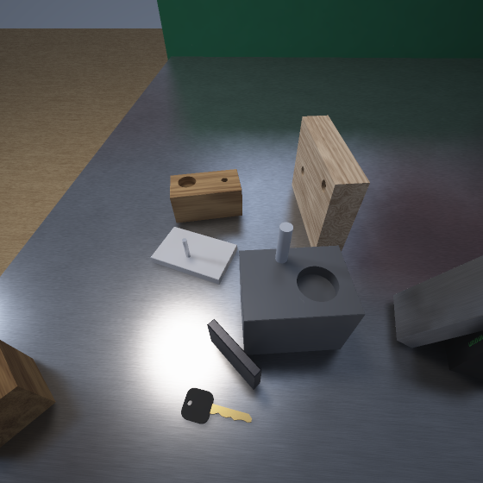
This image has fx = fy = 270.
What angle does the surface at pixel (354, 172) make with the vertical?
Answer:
approx. 90 degrees
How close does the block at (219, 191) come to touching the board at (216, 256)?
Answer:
approx. 0.6 inches
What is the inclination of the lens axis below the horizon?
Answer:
approx. 49 degrees
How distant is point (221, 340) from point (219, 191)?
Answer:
approx. 7.3 inches
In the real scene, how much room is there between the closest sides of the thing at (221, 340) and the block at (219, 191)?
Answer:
approx. 6.4 inches
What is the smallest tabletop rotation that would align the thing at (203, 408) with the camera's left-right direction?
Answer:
approx. 14 degrees
